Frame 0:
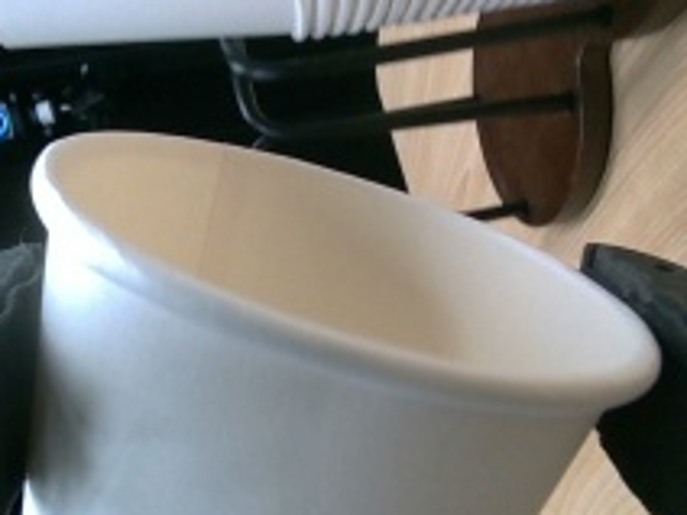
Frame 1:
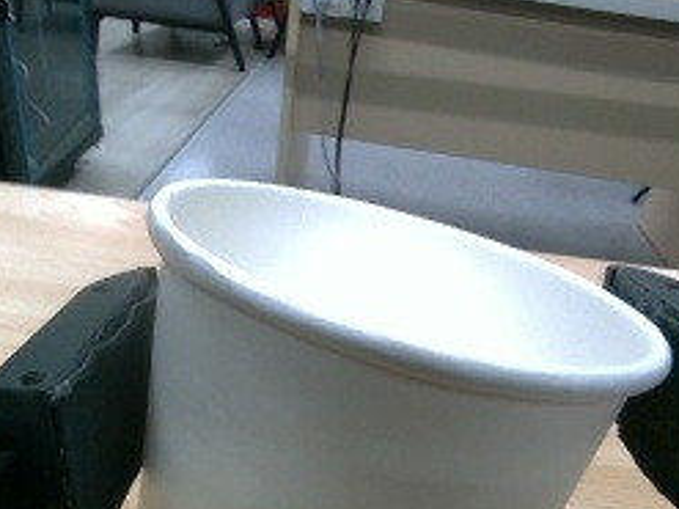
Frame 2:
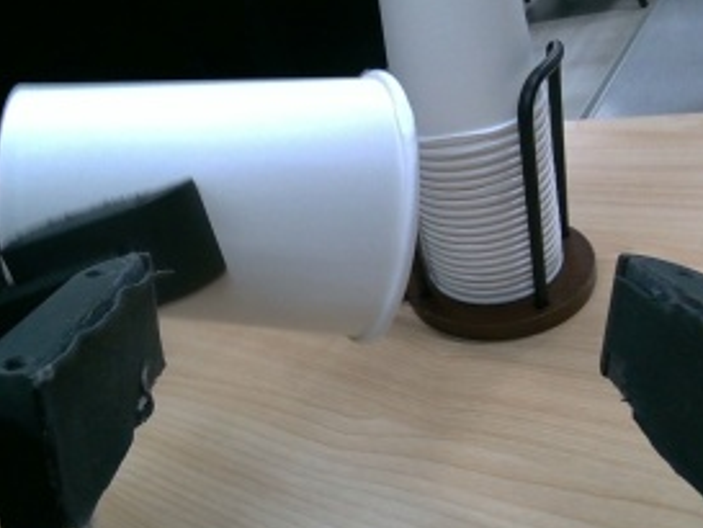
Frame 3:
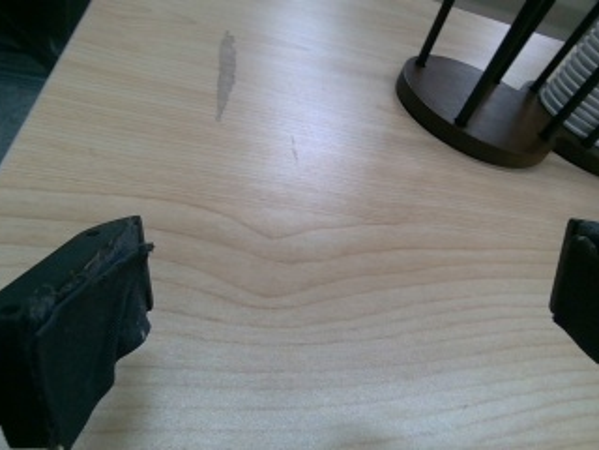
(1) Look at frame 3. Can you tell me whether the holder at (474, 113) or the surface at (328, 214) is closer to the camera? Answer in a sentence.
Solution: The surface at (328, 214) is nearer the lens.
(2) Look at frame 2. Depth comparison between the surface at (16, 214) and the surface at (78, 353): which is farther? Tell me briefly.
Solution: Farther: the surface at (16, 214)
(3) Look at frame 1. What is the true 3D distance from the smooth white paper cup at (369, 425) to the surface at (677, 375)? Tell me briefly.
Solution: Roughly 4.6 cm in a straight line.
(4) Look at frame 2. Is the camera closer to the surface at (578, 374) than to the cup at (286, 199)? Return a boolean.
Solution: False
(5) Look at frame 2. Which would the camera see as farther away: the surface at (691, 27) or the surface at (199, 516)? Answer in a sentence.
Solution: The surface at (691, 27) is deeper.
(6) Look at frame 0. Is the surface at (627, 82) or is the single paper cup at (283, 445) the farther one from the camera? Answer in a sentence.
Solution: That would be the surface at (627, 82).
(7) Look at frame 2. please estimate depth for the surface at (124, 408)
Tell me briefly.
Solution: 8.0 cm, roughly.
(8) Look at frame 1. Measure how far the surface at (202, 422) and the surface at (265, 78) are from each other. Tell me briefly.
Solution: About 308.4 cm, straight-line.
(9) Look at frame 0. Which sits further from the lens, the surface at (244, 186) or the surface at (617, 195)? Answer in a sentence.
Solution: The surface at (617, 195) is the more distant one.
